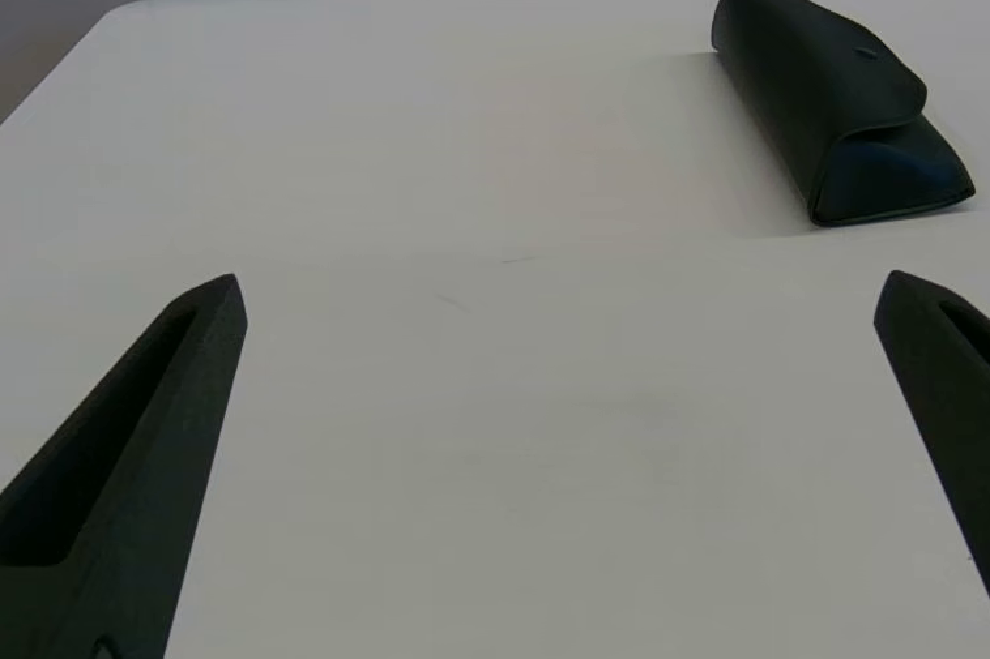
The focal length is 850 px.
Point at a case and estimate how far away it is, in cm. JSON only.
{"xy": [836, 102], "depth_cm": 33.2}
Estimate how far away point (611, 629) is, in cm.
21.5
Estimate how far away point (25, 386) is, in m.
0.297
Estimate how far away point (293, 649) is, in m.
0.216
